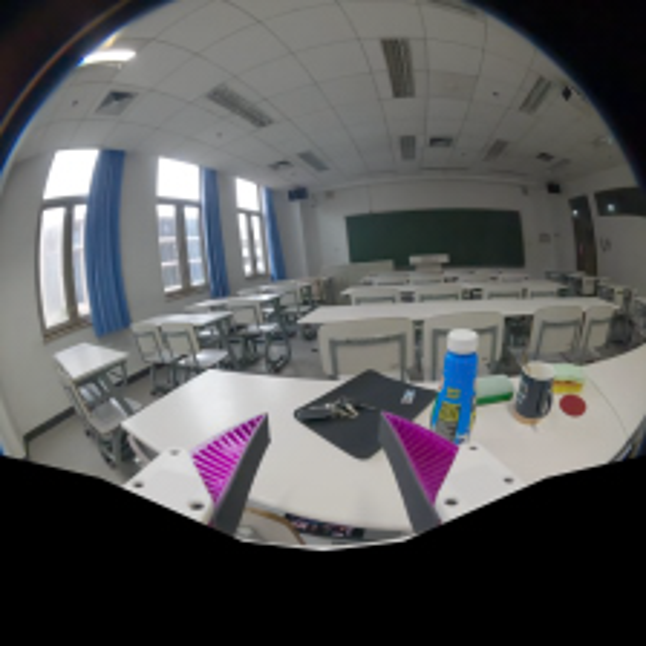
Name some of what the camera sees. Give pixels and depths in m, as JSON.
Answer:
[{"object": "blue bottle", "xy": [457, 382], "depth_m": 0.265}, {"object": "green chalkboard", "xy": [436, 237], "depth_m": 5.291}, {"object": "small pale cup", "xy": [532, 393], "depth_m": 0.307}, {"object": "dark mat", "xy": [367, 408], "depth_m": 0.493}, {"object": "white table", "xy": [289, 419], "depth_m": 0.493}]

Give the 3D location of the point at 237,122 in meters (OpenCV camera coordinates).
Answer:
(-1.020, -2.377, 2.148)

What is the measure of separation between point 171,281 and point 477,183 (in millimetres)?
6717

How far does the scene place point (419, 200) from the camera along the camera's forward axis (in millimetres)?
5187

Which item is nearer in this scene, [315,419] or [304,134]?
[315,419]

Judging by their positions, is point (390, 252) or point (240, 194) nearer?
point (240, 194)

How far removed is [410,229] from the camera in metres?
5.432

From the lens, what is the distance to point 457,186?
4774mm

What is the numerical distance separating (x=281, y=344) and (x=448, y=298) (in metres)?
2.237

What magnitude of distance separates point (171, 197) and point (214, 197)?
0.867 metres

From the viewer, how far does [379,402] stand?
0.512 meters

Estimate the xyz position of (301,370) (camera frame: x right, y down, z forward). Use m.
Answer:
(-0.226, 0.498, 2.554)

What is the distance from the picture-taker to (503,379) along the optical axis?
44.1cm

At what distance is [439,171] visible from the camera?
4.583 m

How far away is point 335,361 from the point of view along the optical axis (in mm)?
1179

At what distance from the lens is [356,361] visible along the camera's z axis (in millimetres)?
1158

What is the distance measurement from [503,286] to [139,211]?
13.595ft
